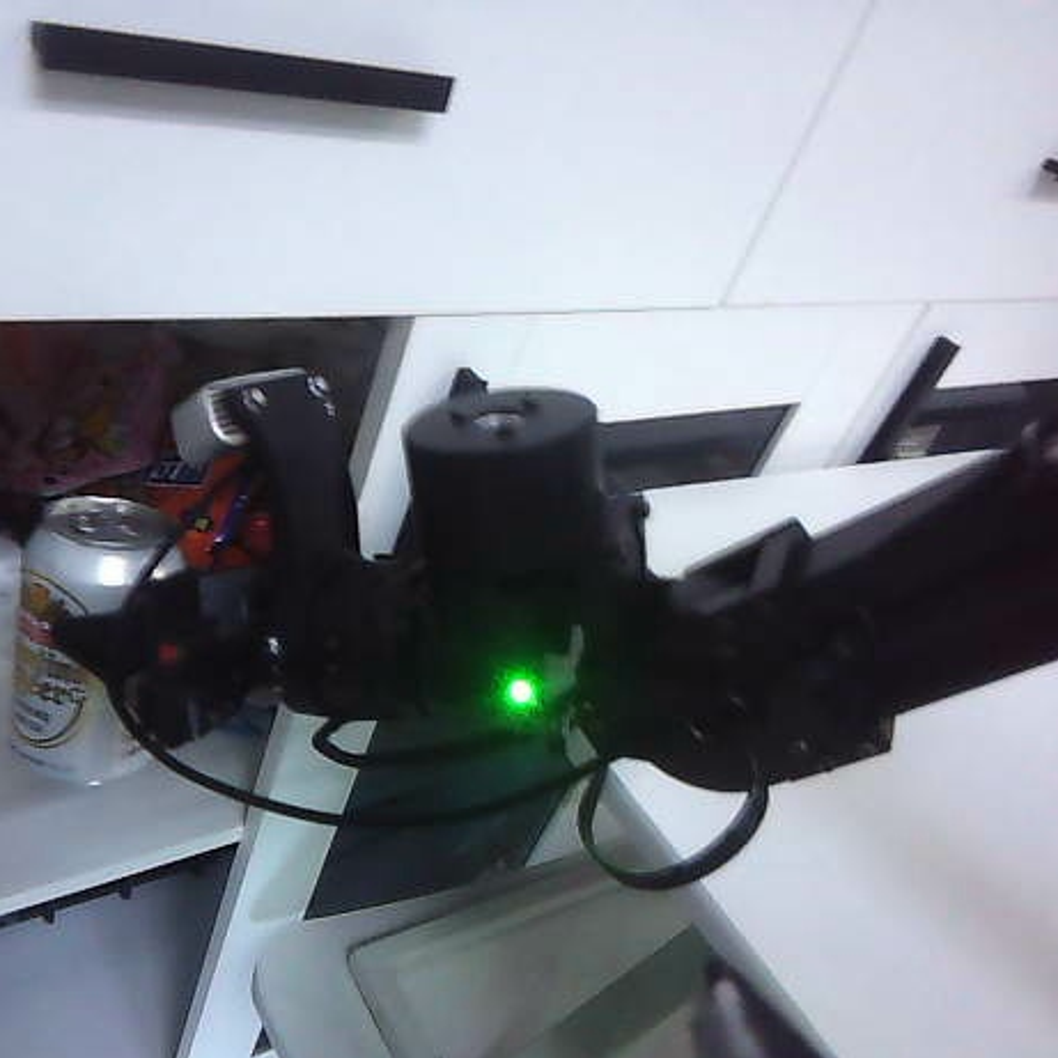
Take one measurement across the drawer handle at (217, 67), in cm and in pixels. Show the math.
Real size ~ 15.2 cm
Edge pixels: (32, 44), (449, 98)
Apparent size = sqrt((449 - 32)**2 + (98 - 44)**2) = 420 px
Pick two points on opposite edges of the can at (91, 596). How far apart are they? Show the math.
Real size ~ 12.6 cm
Edge pixels: (71, 780), (103, 497)
Apparent size = sqrt((103 - 71)**2 + (780 - 497)**2) = 285 px
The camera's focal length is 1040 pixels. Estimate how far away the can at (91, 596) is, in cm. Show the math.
Distance = focal length * real size / apparent size = 1040 * 12.6 / 285 = 46.0 cm
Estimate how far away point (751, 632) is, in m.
0.295
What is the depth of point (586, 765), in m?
0.326
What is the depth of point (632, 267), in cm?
52.8
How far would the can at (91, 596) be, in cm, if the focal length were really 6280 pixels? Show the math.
Distance = focal length * real size / apparent size = 6280 * 12.6 / 285 = 277.6 cm
